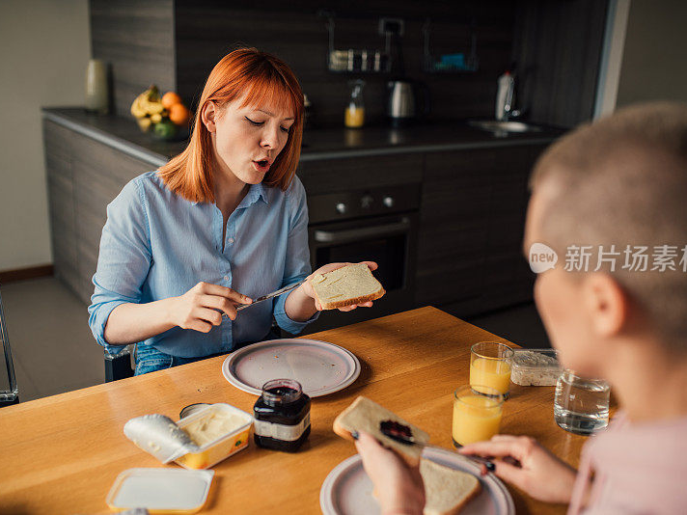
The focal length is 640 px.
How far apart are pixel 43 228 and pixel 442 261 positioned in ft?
7.52

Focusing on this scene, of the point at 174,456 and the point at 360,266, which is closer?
the point at 174,456

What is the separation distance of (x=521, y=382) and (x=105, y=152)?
2224 mm

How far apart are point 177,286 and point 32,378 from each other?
4.89 feet

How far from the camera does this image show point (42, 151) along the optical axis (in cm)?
363

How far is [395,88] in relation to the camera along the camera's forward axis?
3466 mm

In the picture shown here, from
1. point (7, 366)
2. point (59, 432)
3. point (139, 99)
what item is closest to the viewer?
point (59, 432)

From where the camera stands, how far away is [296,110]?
5.13 ft

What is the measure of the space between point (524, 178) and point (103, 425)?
281 centimetres

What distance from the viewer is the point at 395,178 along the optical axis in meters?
2.92

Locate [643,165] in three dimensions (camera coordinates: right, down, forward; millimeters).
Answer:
(269, -83, 570)

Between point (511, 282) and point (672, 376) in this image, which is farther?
point (511, 282)

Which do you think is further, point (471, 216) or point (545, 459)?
point (471, 216)

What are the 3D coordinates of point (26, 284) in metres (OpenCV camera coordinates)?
(-1.79, 0.16, 3.66)

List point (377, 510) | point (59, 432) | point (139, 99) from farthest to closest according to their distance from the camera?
point (139, 99), point (59, 432), point (377, 510)

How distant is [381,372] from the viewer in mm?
1288

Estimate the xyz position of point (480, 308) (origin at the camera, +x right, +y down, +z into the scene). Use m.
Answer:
(0.77, 0.28, 3.55)

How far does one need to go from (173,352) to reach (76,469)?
61cm

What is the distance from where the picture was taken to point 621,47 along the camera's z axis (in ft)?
11.6

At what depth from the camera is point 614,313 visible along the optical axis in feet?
1.97

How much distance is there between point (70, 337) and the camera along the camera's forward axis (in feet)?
10.1

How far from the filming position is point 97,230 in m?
2.99

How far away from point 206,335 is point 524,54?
3227 mm
